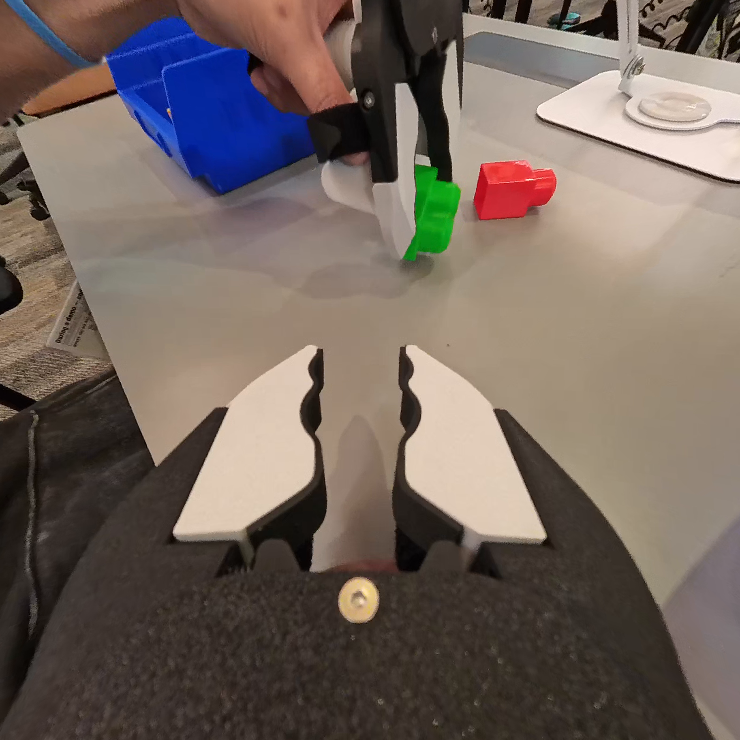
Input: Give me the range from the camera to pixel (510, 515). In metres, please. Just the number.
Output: 0.066
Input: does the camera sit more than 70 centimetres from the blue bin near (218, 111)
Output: no
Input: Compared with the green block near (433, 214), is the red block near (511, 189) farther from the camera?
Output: yes
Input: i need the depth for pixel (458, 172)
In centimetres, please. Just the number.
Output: 32.9
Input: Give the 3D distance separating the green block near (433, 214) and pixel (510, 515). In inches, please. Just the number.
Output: 8.2
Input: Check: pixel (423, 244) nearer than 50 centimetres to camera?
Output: yes
